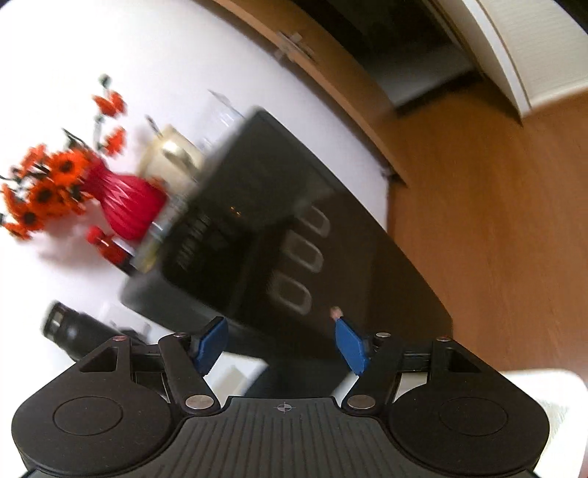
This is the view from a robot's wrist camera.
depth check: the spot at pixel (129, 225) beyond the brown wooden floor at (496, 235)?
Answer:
no
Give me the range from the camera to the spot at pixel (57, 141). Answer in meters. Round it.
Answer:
About 0.42 meters from the camera.
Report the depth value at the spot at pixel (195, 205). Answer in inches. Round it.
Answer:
Its depth is about 11 inches.
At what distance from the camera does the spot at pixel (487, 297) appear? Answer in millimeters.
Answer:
668 millimeters, roughly.
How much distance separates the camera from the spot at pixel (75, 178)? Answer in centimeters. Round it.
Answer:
Somewhere near 34 centimeters.
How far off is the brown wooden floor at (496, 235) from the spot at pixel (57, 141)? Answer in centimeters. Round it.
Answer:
It's about 129 centimeters.
